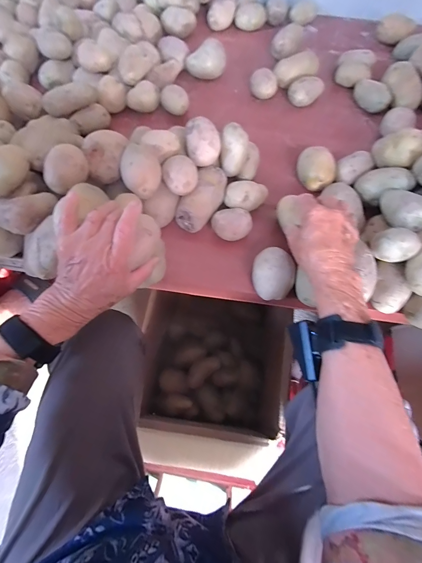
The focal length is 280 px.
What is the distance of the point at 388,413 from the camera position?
24.2cm

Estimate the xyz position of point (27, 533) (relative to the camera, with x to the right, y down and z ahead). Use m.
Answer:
(-0.204, 0.281, 0.317)

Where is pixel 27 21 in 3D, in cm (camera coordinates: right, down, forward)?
(-41.3, -58.4, 63.9)

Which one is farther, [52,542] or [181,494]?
[181,494]

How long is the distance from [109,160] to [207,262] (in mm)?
200

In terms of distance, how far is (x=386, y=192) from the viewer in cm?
42.2

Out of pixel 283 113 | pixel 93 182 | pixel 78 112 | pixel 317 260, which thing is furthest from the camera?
pixel 283 113

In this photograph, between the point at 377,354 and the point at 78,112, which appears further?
the point at 78,112

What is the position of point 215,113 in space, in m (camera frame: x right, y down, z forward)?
(0.009, -0.327, 0.556)

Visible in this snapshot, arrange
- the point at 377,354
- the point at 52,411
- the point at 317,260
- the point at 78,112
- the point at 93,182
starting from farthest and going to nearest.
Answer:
the point at 78,112
the point at 93,182
the point at 52,411
the point at 317,260
the point at 377,354

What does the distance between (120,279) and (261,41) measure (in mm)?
694

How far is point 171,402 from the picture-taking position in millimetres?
623

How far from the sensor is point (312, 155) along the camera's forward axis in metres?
0.467

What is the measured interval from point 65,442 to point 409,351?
0.673 m

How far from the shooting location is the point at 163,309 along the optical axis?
0.613 meters

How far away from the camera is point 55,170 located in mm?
358

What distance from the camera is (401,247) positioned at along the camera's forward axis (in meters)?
0.354

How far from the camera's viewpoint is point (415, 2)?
0.734 m

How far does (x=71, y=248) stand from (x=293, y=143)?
0.444m

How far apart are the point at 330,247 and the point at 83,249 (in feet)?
0.883

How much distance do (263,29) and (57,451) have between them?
92.7 cm

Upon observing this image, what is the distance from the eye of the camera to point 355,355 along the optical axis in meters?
0.268

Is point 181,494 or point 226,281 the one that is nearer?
point 226,281
